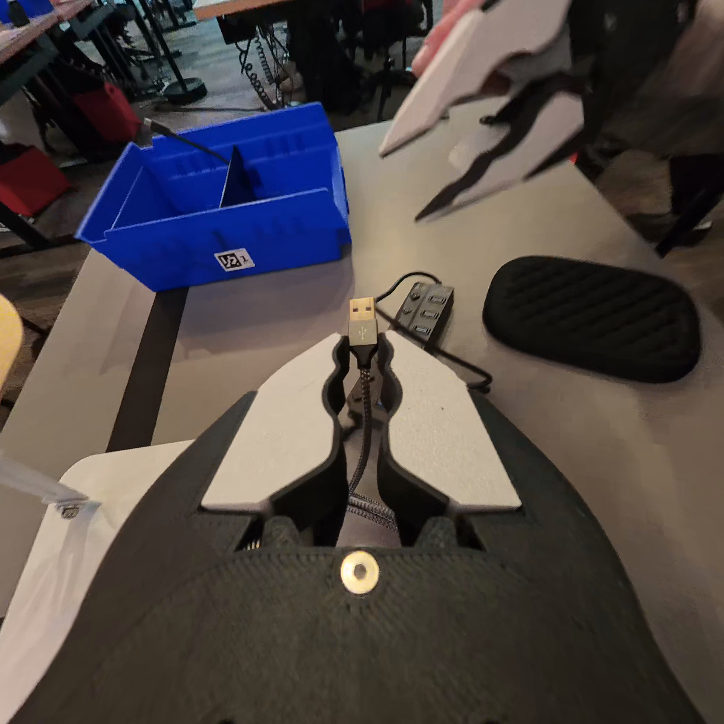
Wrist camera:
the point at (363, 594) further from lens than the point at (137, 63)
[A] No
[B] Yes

A

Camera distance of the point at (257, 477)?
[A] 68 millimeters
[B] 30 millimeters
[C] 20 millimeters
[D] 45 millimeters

A

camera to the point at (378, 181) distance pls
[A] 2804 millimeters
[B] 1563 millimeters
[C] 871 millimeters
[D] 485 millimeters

D

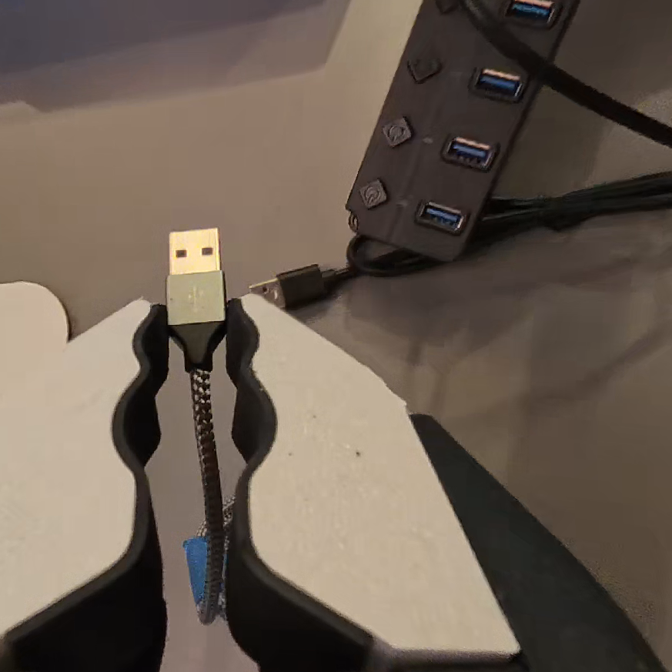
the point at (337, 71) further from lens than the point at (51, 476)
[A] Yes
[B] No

A

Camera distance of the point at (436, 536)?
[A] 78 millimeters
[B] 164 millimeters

A

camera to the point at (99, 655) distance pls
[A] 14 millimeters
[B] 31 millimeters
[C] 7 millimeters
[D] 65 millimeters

D

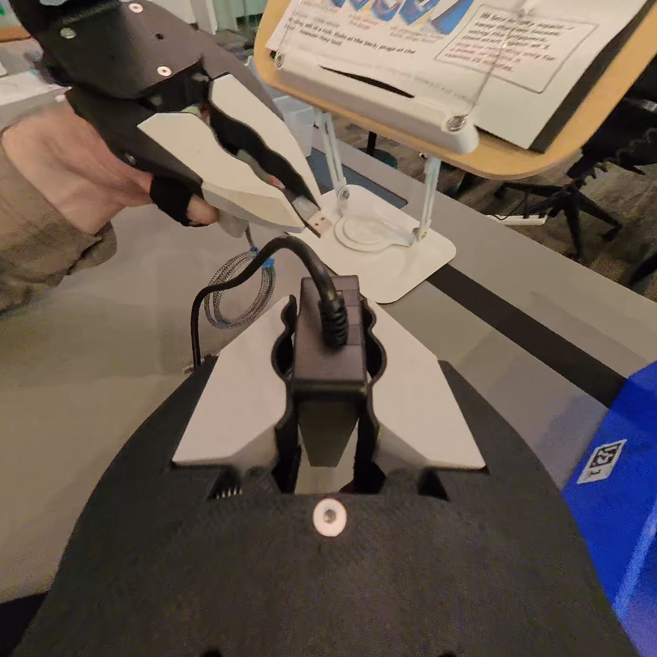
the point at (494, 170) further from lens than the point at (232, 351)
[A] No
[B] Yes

B

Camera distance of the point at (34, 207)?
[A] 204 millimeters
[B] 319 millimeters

A

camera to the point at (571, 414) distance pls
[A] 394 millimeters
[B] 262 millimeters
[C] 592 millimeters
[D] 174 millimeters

B

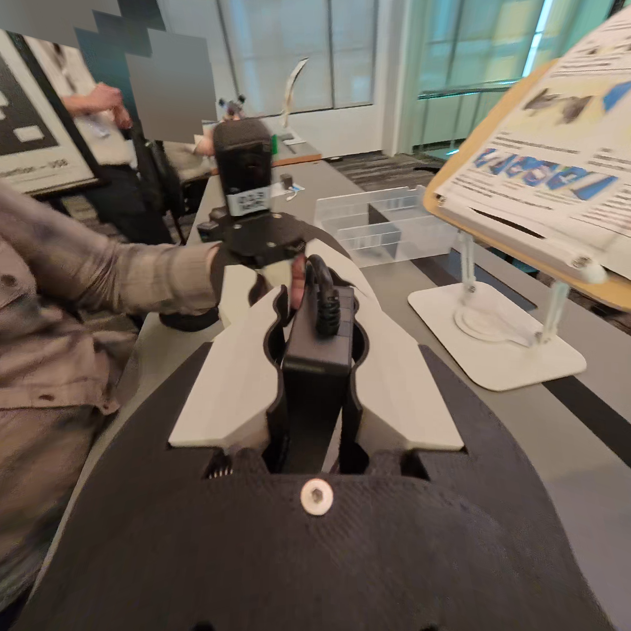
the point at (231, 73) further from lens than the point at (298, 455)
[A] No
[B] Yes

B

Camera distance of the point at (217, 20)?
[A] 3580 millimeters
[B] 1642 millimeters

A

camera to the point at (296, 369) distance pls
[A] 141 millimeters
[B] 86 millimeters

B

